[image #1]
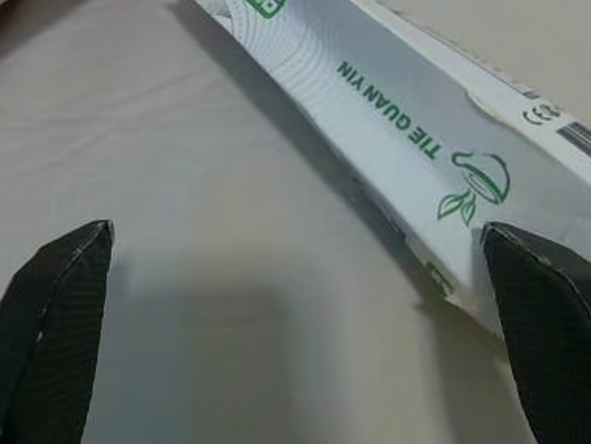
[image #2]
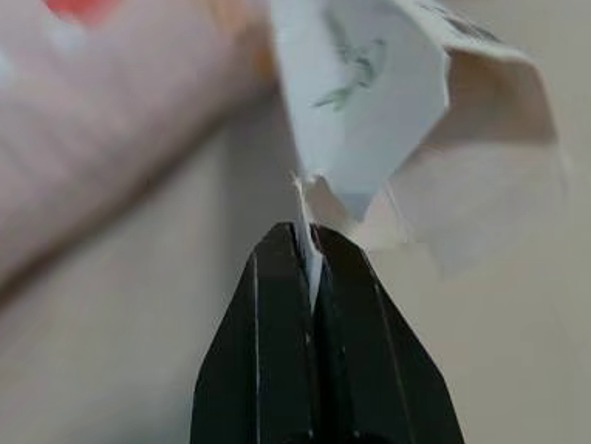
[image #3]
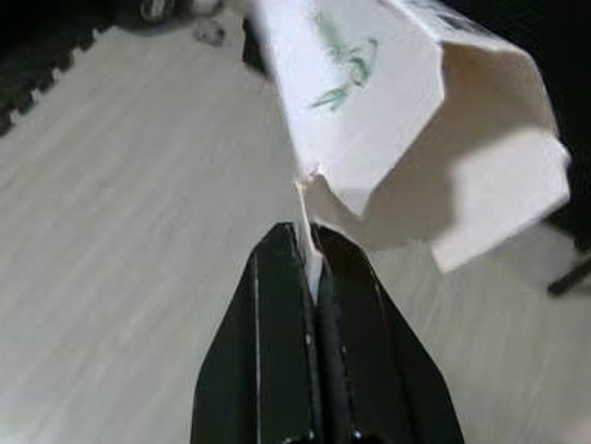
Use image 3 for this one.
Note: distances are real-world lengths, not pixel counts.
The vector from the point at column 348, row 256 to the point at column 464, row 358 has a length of 88.0 cm.
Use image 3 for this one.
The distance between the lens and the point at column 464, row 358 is 92.2 cm.
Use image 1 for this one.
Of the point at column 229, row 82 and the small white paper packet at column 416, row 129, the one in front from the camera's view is the small white paper packet at column 416, row 129.
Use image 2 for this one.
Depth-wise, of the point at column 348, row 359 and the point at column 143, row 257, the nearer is the point at column 348, row 359.
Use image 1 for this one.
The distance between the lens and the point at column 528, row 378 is 9.9 cm.
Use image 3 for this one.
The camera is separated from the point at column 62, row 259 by 87.9 cm.
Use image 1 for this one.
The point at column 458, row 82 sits 11.6 cm from the camera.
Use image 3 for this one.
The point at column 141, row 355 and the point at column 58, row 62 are 53.6 cm apart.
